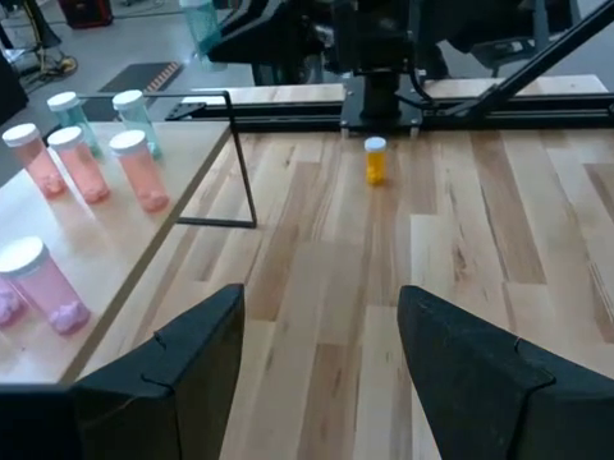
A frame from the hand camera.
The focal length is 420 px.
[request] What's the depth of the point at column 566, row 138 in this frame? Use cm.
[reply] About 59.8cm
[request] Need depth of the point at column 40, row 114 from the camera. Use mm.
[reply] About 2903mm
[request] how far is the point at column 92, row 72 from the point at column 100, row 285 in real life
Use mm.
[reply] About 3857mm
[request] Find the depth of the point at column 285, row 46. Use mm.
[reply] About 338mm
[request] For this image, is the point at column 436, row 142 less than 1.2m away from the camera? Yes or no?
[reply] Yes
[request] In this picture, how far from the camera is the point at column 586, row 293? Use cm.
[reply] About 40.5cm
